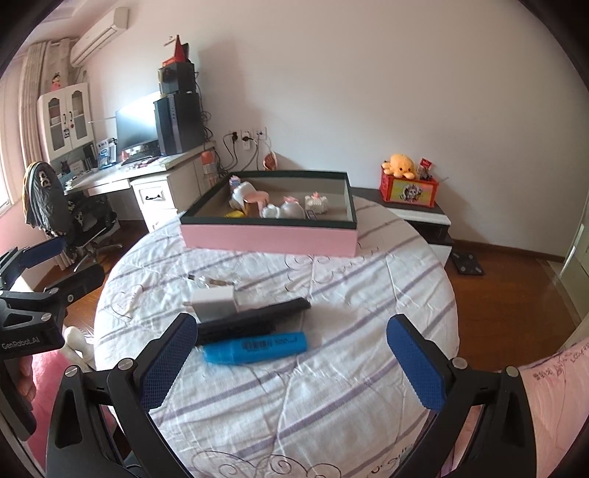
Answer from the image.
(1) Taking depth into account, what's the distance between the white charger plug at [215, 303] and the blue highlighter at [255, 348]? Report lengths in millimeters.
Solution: 64 mm
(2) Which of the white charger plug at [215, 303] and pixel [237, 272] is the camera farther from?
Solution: pixel [237, 272]
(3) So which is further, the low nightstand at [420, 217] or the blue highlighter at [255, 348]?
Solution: the low nightstand
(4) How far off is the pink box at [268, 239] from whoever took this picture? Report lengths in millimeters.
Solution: 336 mm
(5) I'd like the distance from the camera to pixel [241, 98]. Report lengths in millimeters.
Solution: 1174 mm
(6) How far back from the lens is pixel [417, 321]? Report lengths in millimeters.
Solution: 224 mm
